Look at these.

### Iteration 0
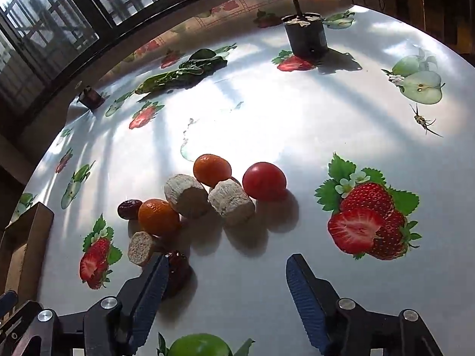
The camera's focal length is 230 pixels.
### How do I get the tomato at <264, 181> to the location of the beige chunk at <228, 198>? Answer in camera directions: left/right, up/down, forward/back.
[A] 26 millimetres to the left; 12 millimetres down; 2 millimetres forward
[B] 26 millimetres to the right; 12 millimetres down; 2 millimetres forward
A


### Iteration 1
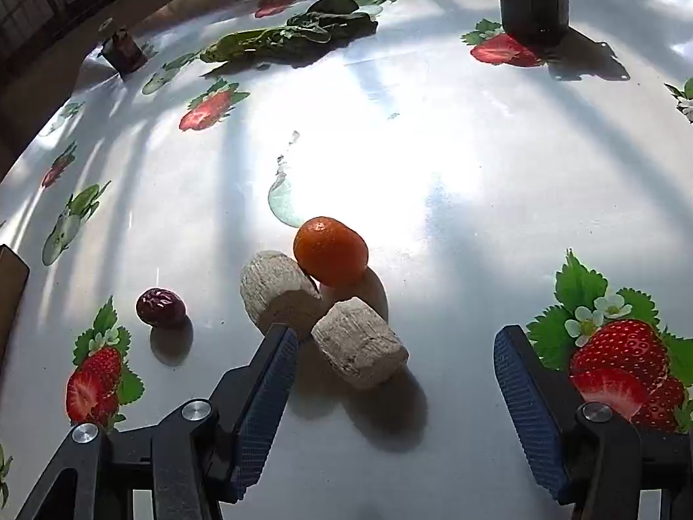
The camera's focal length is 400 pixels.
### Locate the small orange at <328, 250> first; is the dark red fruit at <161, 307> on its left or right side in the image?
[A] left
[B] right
A

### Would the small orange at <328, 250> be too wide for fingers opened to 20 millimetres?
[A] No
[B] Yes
B

